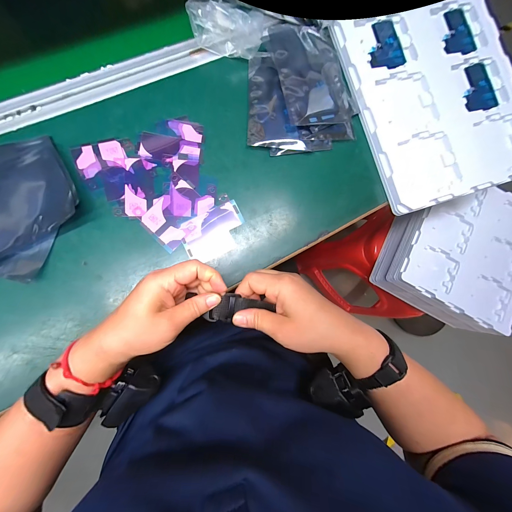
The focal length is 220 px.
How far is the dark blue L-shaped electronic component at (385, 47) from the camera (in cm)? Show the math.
Edges: (388, 20), (388, 69)
True size ≈ 7.5 cm
Size in pixels = 69 - 20 = 49 px
Distance = focal length · true size / size in pixels = 220 · 7.5 / 49 = 33.7 cm
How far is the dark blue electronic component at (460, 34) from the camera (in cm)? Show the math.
Edges: (460, 8), (460, 53)
True size ≈ 7.2 cm
Size in pixels = 53 - 8 = 45 px
Distance = focal length · true size / size in pixels = 220 · 7.2 / 45 = 35.2 cm
